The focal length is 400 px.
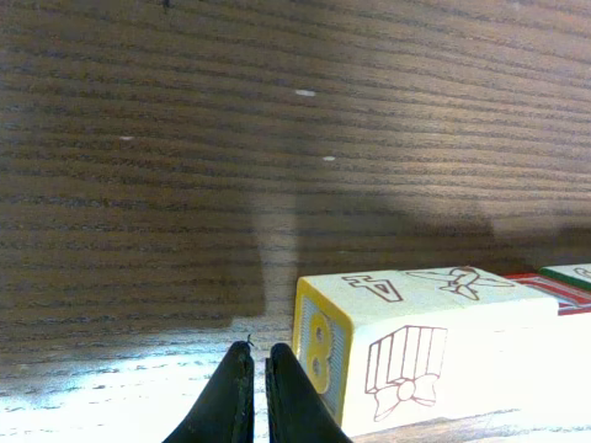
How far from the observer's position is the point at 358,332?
8.7 centimetres

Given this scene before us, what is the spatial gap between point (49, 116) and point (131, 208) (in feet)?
0.085

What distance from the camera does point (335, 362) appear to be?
3.68 inches

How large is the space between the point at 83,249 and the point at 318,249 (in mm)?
60

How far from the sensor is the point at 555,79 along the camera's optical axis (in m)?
0.135

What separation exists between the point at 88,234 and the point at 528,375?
11.7cm

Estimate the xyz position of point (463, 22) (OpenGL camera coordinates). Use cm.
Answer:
(4.7, 5.6, -11.7)

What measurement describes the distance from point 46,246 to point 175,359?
1.70 inches

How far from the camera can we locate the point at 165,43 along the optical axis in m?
0.087

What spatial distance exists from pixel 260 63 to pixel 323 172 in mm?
32

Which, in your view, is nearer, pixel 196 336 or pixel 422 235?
pixel 196 336

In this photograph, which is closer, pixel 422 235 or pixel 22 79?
pixel 22 79

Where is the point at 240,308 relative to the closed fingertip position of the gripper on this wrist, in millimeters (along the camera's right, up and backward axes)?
(-6, 11, -12)

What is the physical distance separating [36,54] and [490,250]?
0.141m

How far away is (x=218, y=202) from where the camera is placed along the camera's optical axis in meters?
0.099

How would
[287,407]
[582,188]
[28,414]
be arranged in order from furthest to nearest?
[582,188], [28,414], [287,407]

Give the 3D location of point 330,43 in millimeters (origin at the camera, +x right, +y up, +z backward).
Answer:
(9, 45, -102)

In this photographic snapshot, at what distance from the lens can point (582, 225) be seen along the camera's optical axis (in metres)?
0.155

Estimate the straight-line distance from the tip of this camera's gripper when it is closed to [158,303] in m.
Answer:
0.029

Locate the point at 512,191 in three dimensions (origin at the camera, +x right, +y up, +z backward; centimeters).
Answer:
(7.1, 1.0, -13.8)

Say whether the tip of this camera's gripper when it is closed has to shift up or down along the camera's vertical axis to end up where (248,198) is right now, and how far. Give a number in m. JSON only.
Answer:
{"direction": "up", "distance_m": 0.040}

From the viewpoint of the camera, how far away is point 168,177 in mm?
93

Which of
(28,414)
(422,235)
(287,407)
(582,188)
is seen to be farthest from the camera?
(582,188)

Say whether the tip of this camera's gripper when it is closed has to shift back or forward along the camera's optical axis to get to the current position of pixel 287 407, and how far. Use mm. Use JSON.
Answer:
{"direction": "back", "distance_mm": 31}

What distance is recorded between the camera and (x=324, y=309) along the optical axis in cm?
9.8

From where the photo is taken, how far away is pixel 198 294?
102 millimetres
